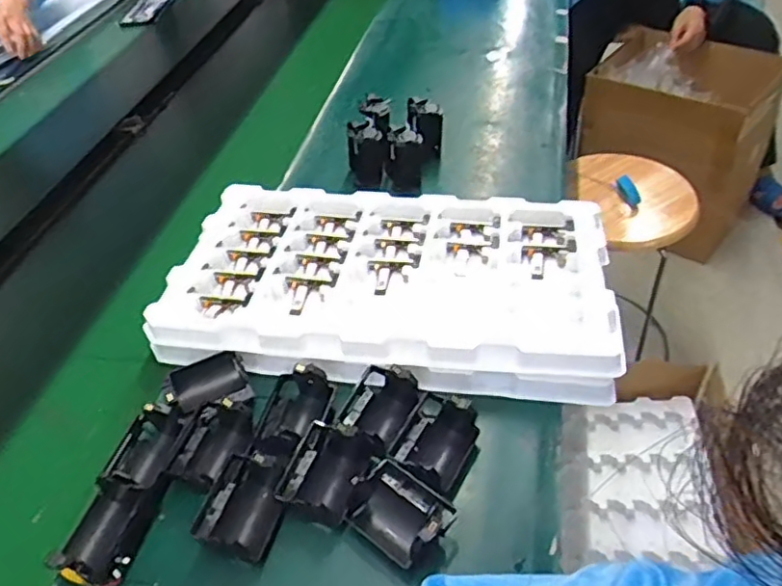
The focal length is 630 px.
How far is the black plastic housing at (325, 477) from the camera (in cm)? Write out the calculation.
Opposite edges: (359, 429), (304, 518)
True span: about 8.3 cm
Span in the image = sqrt((359 - 304)^2 + (518 - 429)^2) = 105 px
Distance = focal length * true span / span in the image = 630 * 8.3 / 105 = 49.8 cm
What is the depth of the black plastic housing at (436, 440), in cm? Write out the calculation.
Opposite edges: (465, 399), (424, 482)
True span: about 7.6 cm
Span in the image = sqrt((465 - 424)^2 + (482 - 399)^2) = 93 px
Distance = focal length * true span / span in the image = 630 * 7.6 / 93 = 51.5 cm
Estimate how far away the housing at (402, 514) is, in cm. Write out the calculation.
Opposite edges: (361, 482), (432, 541)
True span: about 6.9 cm
Span in the image = sqrt((432 - 361)^2 + (541 - 482)^2) = 92 px
Distance = focal length * true span / span in the image = 630 * 6.9 / 92 = 47.2 cm
